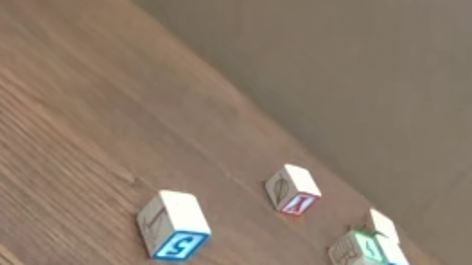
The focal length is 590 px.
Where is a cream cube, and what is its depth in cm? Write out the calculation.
Position in the image: (171, 221)
Edge pixels: (158, 194), (186, 258)
Span in pixels = √((186 - 158)² + (258 - 194)²) = 70 px
Real span ≈ 4.4 cm
Distance = focal length · real span / span in pixels = 590 · 4.4 / 70 = 37.1 cm
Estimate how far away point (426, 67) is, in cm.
59.6
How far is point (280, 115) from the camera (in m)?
0.659
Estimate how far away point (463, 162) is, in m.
0.616
